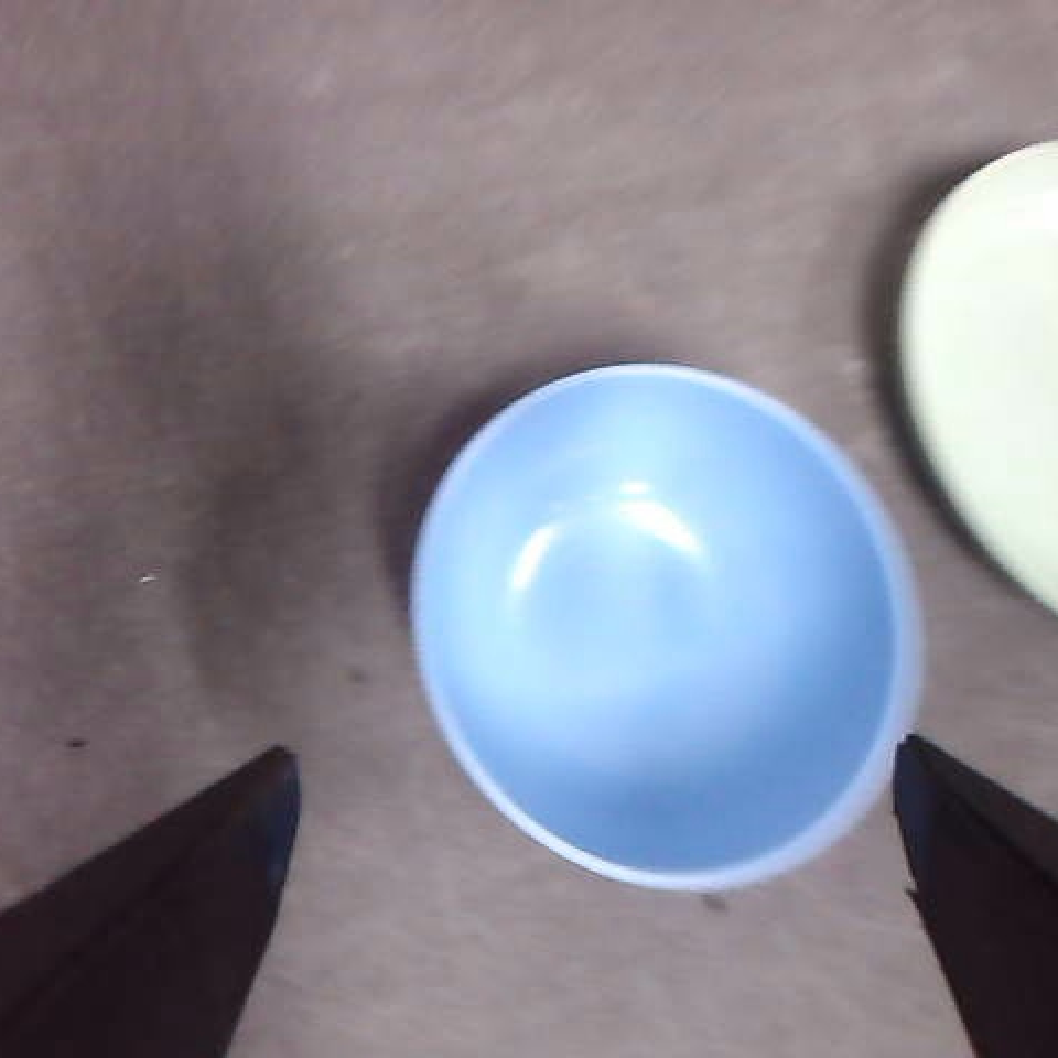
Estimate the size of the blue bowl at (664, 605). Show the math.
True size ≈ 13.8 cm
Opposite edges: (665, 366), (665, 887)
Apparent size = 887 − 366 = 521 px
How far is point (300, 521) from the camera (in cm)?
29.7
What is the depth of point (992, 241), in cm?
37.8
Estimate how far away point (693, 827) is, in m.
0.270
